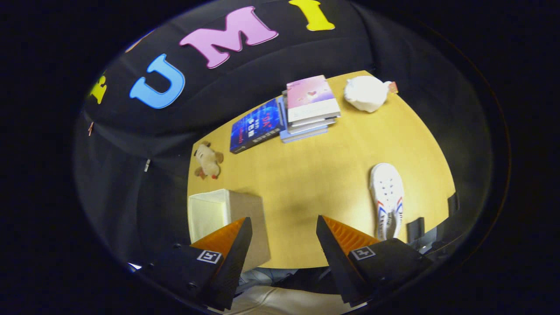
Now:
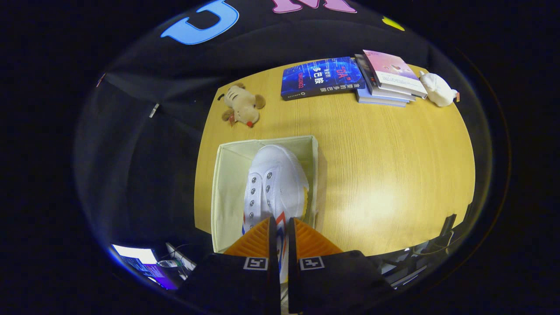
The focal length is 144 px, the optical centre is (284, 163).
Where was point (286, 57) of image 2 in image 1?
[234, 107]
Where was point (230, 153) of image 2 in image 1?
[199, 201]
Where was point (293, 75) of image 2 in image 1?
[237, 131]
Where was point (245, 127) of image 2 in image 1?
[212, 179]
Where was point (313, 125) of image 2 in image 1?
[255, 172]
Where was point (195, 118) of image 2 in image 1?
[182, 169]
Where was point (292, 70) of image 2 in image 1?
[237, 125]
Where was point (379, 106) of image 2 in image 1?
[302, 140]
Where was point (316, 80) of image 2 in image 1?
[249, 134]
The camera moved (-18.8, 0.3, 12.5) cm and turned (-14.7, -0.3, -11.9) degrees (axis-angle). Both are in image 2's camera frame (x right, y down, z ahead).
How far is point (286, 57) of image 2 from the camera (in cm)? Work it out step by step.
Same point in image 1: (234, 107)
Lens distortion: too large to triangulate
Estimated depth ≈ 49.5 cm
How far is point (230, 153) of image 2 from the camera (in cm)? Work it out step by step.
Same point in image 1: (199, 201)
Lens distortion: too large to triangulate
Estimated depth ≈ 30.4 cm
